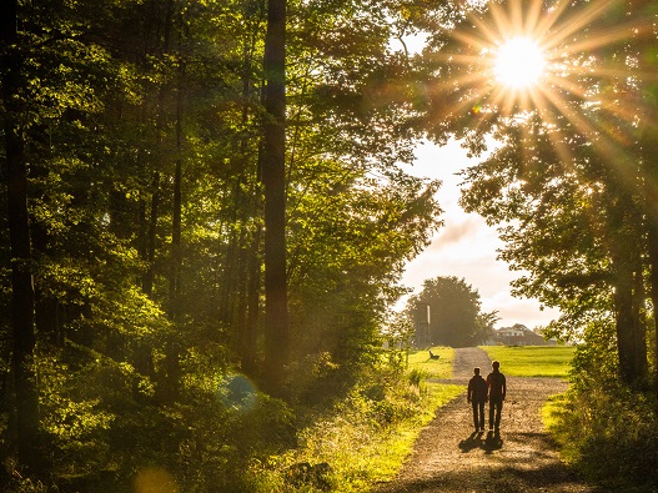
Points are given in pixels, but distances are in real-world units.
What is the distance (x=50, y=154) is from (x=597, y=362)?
25398mm

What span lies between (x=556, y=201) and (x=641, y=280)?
5.75 metres

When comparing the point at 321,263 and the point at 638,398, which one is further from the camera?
the point at 321,263

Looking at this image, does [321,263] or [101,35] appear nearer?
[101,35]

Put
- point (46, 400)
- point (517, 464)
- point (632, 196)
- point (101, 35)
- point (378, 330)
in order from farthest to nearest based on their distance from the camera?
point (378, 330) > point (632, 196) > point (517, 464) > point (101, 35) > point (46, 400)

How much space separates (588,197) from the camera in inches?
777

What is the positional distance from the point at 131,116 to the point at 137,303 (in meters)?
4.74

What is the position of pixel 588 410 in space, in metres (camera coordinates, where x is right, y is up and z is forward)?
(7.66, -4.83, 20.33)

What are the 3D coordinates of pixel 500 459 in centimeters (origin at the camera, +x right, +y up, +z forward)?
(388, -485, 1579)

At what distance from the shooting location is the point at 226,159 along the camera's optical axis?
62.4 ft

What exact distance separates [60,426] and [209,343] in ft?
13.5

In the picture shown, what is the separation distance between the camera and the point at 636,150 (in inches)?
660

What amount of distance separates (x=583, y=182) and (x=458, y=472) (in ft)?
29.4

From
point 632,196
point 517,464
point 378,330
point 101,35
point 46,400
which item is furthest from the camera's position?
point 378,330

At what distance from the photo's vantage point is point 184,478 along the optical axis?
11885 mm

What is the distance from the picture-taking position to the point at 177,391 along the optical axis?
44.9 feet

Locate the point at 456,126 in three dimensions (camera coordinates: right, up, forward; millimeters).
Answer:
(3457, 3254, 18875)

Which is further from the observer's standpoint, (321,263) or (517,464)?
(321,263)

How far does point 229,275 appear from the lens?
23005 mm

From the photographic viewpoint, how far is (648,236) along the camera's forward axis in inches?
724

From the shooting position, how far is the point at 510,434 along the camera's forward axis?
2065 cm

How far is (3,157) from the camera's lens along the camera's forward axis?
11.3 m

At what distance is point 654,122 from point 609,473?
831cm
